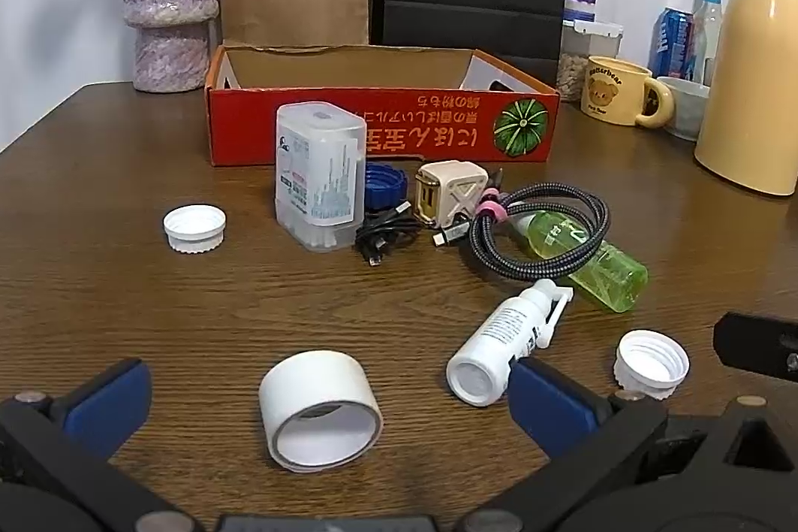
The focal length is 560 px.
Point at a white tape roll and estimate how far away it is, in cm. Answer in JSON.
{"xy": [332, 436], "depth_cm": 21.3}
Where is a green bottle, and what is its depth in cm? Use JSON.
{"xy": [611, 273], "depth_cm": 30.0}
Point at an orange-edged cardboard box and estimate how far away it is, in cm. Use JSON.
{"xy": [432, 104], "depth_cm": 48.1}
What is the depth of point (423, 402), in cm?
24.5
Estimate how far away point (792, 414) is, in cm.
21.7
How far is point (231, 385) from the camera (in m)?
0.252
